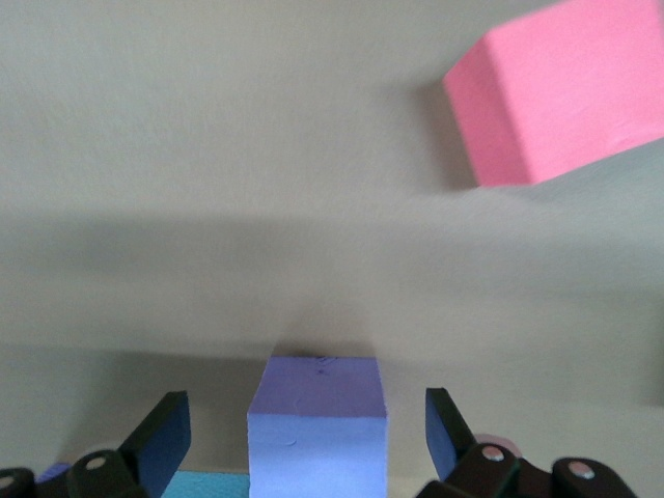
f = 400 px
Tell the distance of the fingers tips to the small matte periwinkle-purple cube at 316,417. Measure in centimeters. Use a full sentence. Measured from the fingertips, the small matte periwinkle-purple cube at 316,417 is 1 cm away.
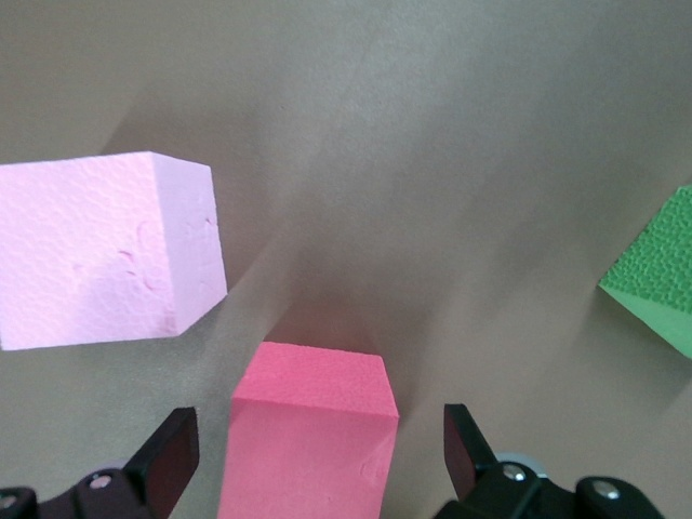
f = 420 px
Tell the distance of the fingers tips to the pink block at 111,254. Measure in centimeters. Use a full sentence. Measured from the fingertips, the pink block at 111,254 is 9 cm away.
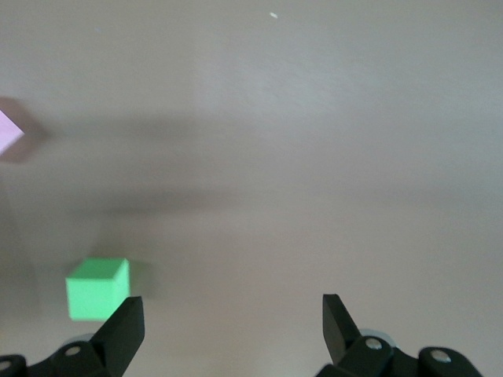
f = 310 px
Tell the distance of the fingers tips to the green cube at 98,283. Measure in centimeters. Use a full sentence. Measured from the fingertips, the green cube at 98,283 is 31 cm away.
